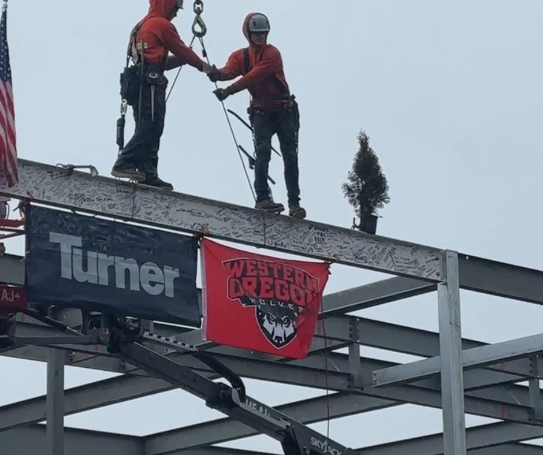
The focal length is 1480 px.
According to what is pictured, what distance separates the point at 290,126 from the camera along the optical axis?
15810 mm

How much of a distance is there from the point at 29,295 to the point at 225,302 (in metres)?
2.31

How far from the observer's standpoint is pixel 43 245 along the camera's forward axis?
12927 millimetres

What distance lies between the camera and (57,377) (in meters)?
16.7

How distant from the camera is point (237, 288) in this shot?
14.5m

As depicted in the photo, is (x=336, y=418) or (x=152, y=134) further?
(x=336, y=418)

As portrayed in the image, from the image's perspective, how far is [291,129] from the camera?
1583cm

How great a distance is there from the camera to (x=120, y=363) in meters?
19.5

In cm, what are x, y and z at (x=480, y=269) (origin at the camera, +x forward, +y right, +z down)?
(1686, 237, 48)

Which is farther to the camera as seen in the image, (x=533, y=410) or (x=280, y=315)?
(x=533, y=410)

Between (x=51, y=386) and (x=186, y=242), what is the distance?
3.47 meters

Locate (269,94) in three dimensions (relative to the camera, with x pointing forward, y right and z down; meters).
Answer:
(15.72, -0.02, -1.41)

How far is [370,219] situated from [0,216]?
4434 millimetres

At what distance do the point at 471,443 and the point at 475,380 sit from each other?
3036mm

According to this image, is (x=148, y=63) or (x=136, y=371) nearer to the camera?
(x=148, y=63)

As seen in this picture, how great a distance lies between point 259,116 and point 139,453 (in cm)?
855

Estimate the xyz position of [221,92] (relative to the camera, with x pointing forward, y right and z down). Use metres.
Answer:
(15.52, -0.52, -1.42)

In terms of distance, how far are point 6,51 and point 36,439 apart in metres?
10.2

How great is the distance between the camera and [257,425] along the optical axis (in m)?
15.1

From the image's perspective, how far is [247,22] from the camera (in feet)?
51.5

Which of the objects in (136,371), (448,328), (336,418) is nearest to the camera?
(448,328)

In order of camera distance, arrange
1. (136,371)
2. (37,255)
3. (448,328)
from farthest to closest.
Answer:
(136,371) → (448,328) → (37,255)

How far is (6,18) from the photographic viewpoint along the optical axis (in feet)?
41.7
